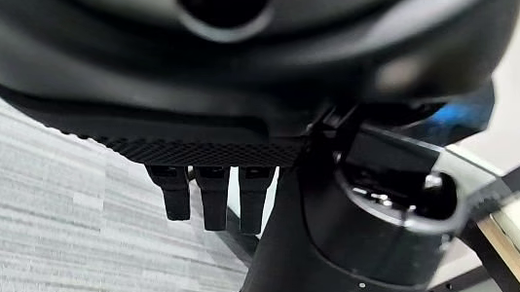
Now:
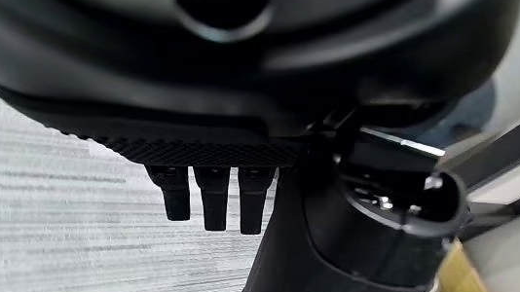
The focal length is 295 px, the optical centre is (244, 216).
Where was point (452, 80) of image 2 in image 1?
on the gripper
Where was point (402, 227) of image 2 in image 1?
on the gripper
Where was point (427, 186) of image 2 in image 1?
on the gripper
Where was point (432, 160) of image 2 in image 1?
on the gripper
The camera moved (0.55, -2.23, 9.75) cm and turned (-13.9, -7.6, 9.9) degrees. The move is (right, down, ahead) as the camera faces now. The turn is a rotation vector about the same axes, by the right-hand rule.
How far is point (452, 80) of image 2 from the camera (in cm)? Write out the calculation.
Same point in image 1: it moves with the camera, so can't triangulate
Depth ≈ 5.1 cm
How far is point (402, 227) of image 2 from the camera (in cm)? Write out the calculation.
Same point in image 1: it moves with the camera, so can't triangulate
Depth ≈ 5.3 cm
